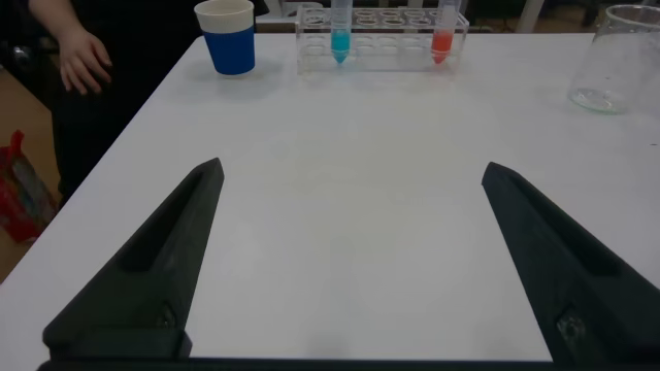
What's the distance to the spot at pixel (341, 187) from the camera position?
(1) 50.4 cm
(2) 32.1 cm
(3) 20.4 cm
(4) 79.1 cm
(2)
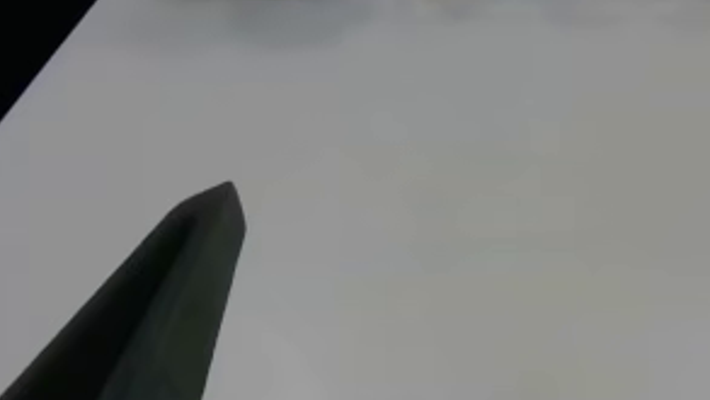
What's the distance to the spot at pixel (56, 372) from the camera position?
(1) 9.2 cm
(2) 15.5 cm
(1)
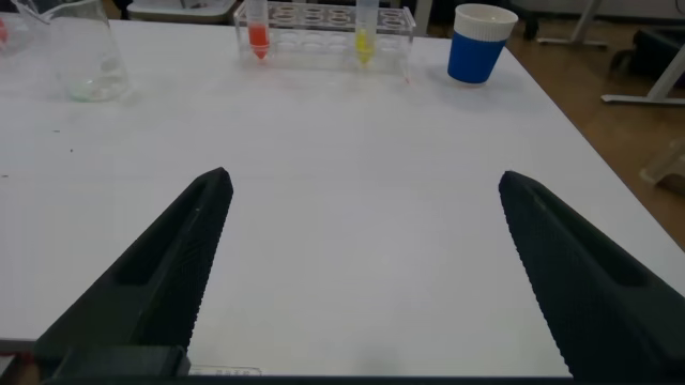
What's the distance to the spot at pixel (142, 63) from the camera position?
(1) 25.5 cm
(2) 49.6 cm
(2)
